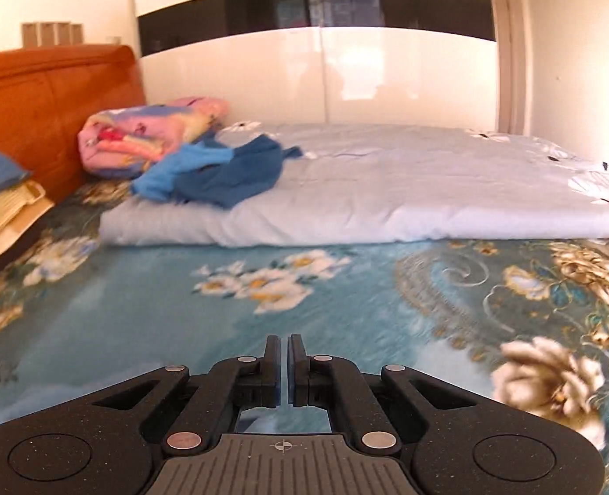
Operator: Which object lies further away from the lens, the point at (326,54) or the point at (474,151)?
A. the point at (326,54) B. the point at (474,151)
Robot: A
Operator: Which object lies further away from the lens, the point at (132,232) or the point at (457,175)?
A. the point at (132,232) B. the point at (457,175)
Robot: B
Operator: Which object lies further away from the lens, the point at (457,52) or the point at (371,274)?
A. the point at (371,274) B. the point at (457,52)
Robot: B
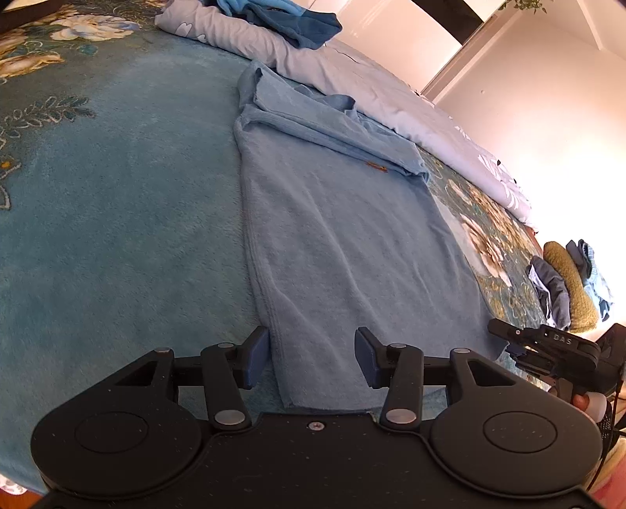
Operator: Which object lies further away from the lens, the point at (465,145) or the point at (546,338)?
A. the point at (546,338) B. the point at (465,145)
Robot: B
Operator: Which object lies further away from the lens, the point at (128,208) or the point at (396,335)?
A. the point at (128,208) B. the point at (396,335)
Robot: B
Operator: Which object lies further away from the lens, the point at (380,41) or the point at (556,312)?
A. the point at (556,312) B. the point at (380,41)
Robot: B
